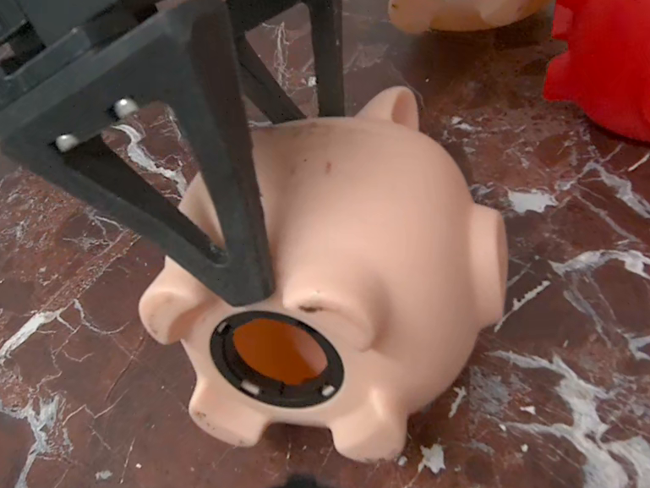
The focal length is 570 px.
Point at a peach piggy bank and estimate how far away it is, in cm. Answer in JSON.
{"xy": [338, 355], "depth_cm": 16.6}
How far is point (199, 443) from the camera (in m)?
0.239
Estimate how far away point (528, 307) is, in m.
0.235
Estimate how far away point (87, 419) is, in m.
0.263
